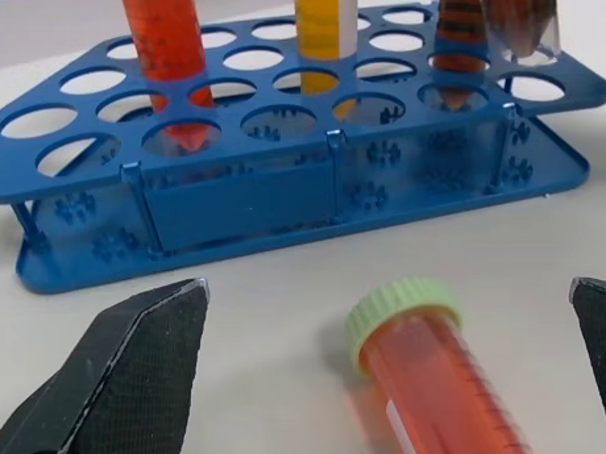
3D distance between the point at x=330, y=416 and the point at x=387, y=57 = 16 cm
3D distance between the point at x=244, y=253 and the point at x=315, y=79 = 8 cm
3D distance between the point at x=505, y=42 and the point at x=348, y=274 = 11 cm
